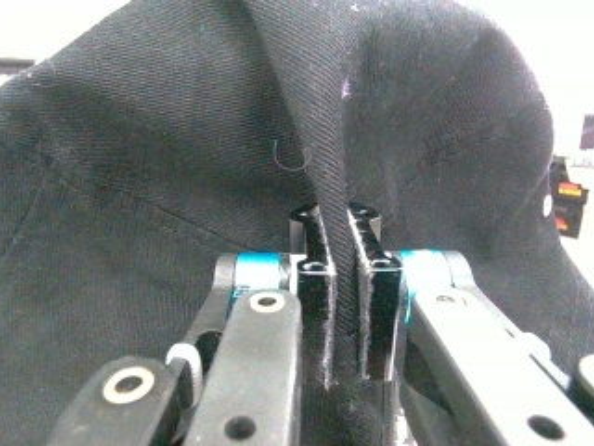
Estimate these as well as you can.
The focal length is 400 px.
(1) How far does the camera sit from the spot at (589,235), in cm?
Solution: 160.7 centimeters
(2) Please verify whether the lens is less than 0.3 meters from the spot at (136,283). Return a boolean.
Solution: true
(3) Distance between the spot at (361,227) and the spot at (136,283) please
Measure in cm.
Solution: 9.0 centimeters
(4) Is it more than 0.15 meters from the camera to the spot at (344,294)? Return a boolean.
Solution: false
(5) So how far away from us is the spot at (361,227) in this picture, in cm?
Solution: 10.5 centimeters
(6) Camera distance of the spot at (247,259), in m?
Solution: 0.090 meters
